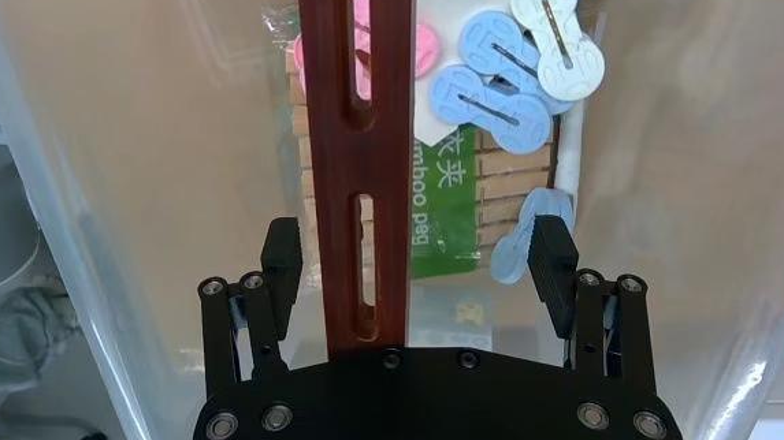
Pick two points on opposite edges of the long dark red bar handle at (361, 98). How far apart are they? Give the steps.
Physical span ≈ 1.8 cm
Edge pixels: (308, 103), (412, 94)
Span in pixels = √((412 - 308)² + (103 - 94)²) = 104 px
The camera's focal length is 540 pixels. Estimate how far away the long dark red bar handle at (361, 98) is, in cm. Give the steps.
Distance = focal length · physical span / span in pixels = 540 · 1.8 / 104 = 9.3 cm
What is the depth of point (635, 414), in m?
0.110
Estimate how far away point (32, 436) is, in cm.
141.3
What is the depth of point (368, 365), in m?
0.122
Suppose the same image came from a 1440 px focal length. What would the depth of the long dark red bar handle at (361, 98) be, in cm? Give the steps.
Distance = focal length · physical span / span in pixels = 1440 · 1.8 / 104 = 24.9 cm
